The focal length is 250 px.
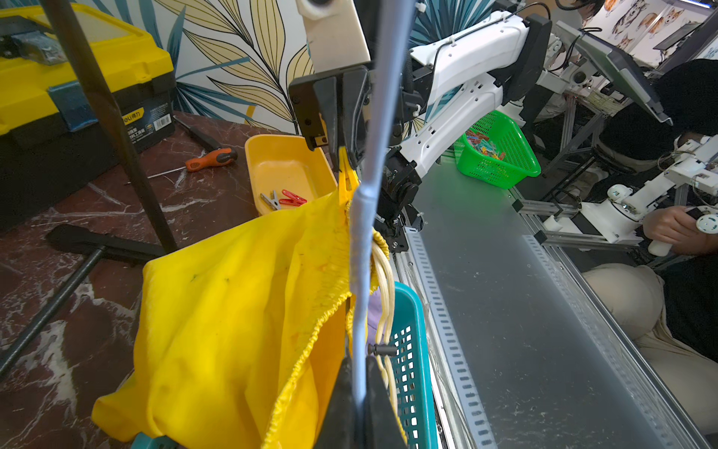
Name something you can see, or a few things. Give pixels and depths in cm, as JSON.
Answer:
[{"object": "yellow clothespin", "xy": [346, 174], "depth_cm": 18.0}]

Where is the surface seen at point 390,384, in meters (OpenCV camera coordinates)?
(0.030, 0.144, 0.240)

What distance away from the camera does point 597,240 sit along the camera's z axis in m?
0.769

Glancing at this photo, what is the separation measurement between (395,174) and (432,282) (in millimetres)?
220

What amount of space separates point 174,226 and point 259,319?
308 millimetres

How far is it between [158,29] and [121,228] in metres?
0.424

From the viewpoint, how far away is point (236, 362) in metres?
0.215

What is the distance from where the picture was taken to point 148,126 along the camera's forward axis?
0.493 meters

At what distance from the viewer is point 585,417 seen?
42.2cm

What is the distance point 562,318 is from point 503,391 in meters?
0.258

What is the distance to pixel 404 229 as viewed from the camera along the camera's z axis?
0.587 meters

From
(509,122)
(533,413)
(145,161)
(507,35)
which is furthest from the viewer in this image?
(509,122)

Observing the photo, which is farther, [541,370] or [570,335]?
[570,335]

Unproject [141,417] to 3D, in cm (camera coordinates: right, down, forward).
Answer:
(-16.4, 13.8, 19.0)

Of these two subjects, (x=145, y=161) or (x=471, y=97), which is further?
(x=145, y=161)

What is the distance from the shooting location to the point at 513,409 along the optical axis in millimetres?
398

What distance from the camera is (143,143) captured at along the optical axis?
499mm

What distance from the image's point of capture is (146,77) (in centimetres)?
43.9
